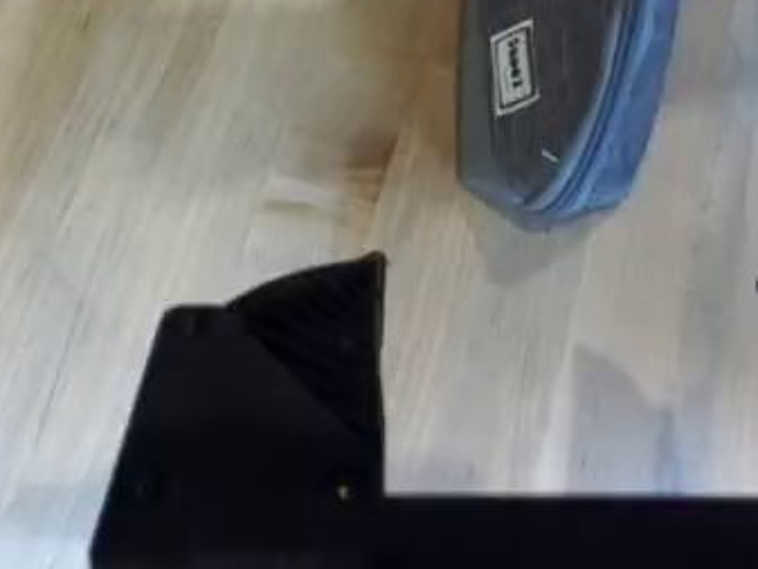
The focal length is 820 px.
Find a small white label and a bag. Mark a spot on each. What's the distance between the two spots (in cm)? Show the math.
Small white label: at (511, 43), depth ~ 33.5 cm
Bag: at (570, 12), depth ~ 30.5 cm
Difference in the image plane ~ 1.8 cm
Depth difference = 33.5 - 30.5 = 3.0 cm
Straight-line distance = sqrt(difference in the image plane**2 + depth difference**2) = sqrt(1.8**2 + 3.0**2) = 3.5 cm
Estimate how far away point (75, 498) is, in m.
0.303
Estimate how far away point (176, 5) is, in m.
0.365
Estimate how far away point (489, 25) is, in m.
0.351
